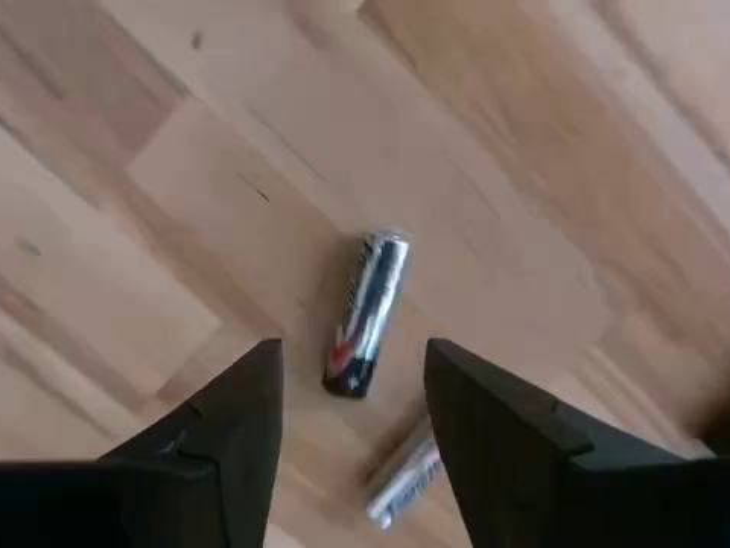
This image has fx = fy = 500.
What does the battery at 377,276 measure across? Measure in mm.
12 millimetres
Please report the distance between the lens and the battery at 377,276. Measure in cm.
13.8 centimetres
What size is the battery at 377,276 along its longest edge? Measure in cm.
5.0 centimetres
